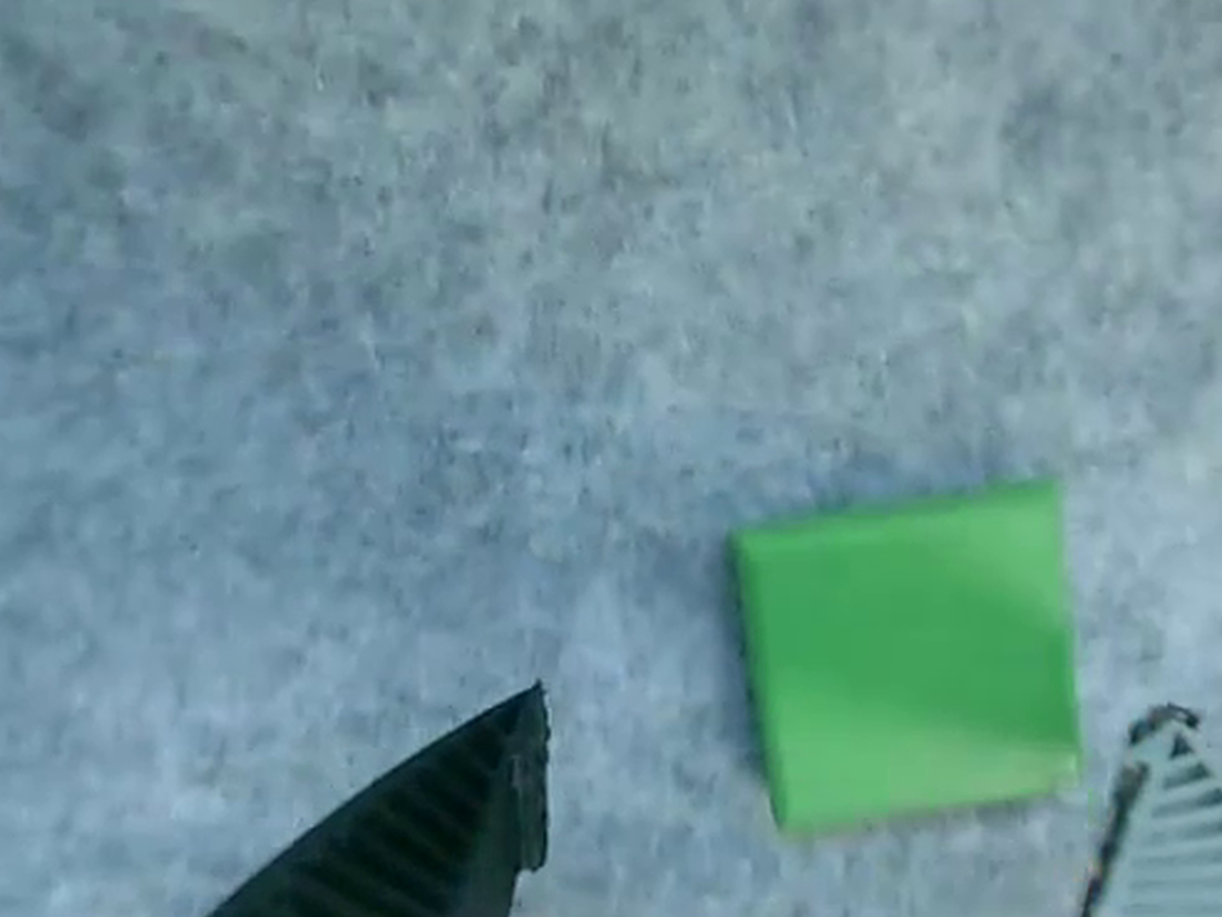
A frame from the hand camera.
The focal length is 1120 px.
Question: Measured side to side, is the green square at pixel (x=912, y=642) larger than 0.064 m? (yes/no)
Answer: No

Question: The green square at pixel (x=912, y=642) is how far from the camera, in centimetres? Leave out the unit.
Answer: 12.3

